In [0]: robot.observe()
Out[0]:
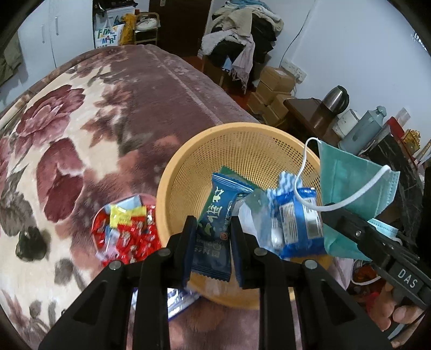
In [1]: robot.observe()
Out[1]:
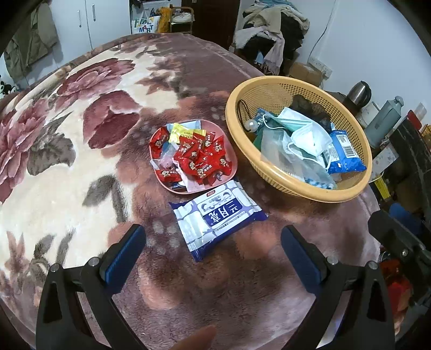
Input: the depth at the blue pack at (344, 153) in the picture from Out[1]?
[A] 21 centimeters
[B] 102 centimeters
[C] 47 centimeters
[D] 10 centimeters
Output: [A] 21 centimeters
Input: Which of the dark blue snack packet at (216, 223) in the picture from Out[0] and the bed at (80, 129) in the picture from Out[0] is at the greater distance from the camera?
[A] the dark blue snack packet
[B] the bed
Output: [B] the bed
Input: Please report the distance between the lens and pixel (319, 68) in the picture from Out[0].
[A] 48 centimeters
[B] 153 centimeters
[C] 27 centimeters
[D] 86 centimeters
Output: [D] 86 centimeters
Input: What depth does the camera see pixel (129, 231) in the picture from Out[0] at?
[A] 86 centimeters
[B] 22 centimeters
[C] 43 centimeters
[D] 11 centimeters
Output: [B] 22 centimeters
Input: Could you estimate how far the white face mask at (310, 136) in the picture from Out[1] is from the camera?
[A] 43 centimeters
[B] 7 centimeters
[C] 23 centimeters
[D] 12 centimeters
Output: [C] 23 centimeters
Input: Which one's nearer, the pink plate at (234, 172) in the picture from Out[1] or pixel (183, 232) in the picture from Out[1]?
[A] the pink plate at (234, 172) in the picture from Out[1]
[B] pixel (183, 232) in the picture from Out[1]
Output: [B] pixel (183, 232) in the picture from Out[1]
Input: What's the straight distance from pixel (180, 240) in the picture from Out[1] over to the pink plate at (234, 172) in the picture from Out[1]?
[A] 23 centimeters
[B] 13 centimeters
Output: [B] 13 centimeters
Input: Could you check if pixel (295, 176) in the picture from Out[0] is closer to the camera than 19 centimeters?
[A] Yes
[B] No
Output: [B] No
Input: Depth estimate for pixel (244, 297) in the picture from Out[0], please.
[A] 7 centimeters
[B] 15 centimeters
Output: [B] 15 centimeters
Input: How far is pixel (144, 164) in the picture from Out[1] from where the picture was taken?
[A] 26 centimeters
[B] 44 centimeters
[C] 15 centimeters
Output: [A] 26 centimeters
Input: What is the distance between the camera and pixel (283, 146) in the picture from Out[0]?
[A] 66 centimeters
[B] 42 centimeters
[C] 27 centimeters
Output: [C] 27 centimeters
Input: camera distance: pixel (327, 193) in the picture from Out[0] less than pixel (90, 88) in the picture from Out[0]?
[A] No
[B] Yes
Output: [B] Yes
